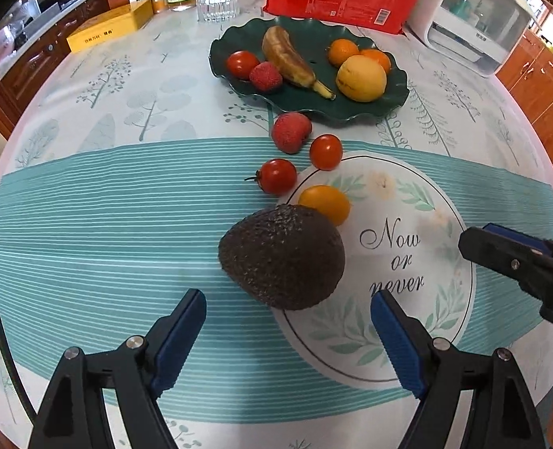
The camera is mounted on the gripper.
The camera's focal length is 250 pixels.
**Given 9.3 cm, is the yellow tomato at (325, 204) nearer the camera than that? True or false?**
False

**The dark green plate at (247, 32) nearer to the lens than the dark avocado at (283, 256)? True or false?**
False

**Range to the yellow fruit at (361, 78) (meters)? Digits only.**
0.200

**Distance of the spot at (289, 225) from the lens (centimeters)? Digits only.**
12.4

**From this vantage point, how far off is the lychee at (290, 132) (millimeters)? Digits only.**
182

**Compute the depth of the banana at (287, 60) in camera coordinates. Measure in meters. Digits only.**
0.206

